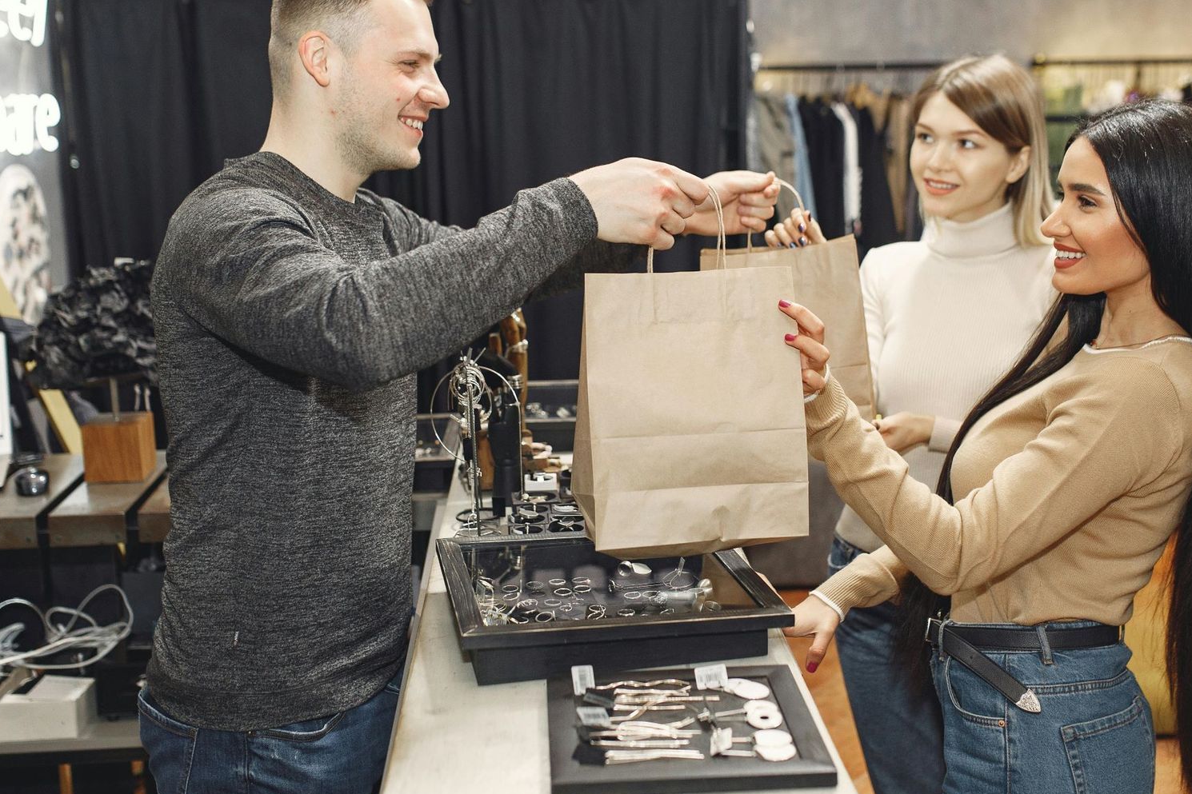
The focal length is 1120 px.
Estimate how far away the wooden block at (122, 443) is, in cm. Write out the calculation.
Edge pixels: (82, 447), (155, 447)
Physical size ≈ 15.5 cm
Size in pixels = 155 - 82 = 73 px
Distance from the camera = focal length · physical size / size in pixels = 1120 · 15.5 / 73 = 237.8 cm
